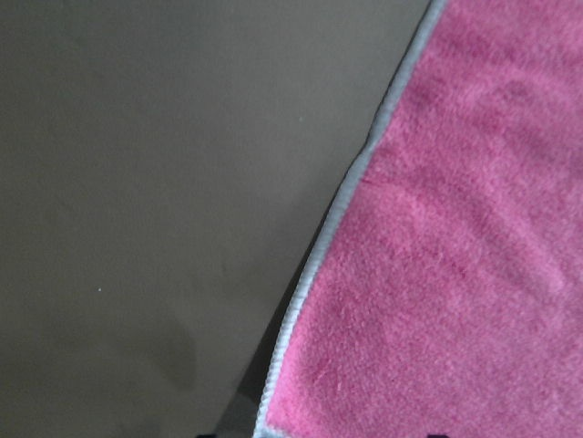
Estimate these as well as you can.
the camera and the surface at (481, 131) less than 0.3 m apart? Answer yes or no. Yes
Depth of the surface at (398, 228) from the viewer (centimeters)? 18.7 cm
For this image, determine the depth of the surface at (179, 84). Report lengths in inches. 7.1 in
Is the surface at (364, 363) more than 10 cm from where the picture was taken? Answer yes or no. Yes
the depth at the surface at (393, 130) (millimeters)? 188 mm
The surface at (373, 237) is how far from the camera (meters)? 0.186 m
